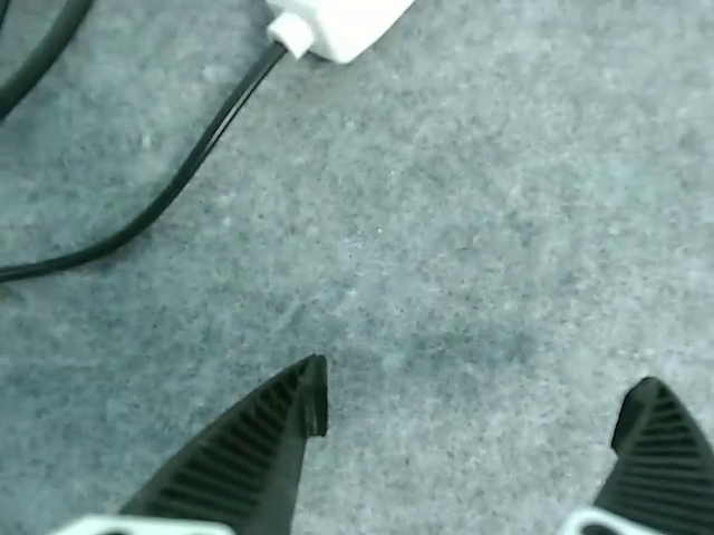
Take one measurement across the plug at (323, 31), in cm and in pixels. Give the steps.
Real size ≈ 3.1 cm
Edges: (268, 31), (385, 31)
Apparent size = 385 − 268 = 117 px
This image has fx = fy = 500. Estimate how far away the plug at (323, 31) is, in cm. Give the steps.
Depth = focal length × real size / apparent size = 500 × 3.1 / 117 = 13.2 cm
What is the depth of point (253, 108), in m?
0.14
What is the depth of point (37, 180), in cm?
14.1
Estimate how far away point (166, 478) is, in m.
0.08
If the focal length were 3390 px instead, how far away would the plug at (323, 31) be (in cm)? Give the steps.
Depth = focal length × real size / apparent size = 3390 × 3.1 / 117 = 89.8 cm
